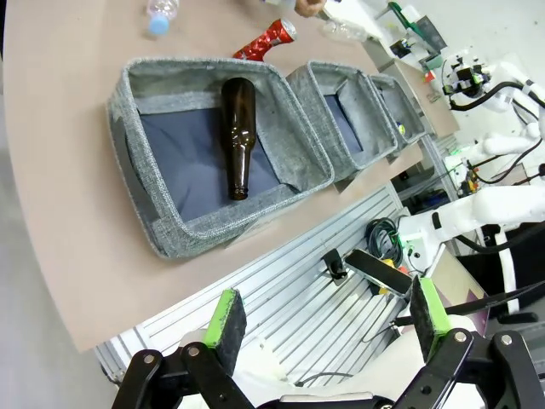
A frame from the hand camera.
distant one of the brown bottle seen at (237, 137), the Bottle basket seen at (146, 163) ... brown bottle
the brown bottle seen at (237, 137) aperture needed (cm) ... 4.7
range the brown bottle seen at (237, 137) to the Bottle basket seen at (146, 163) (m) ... 0.158
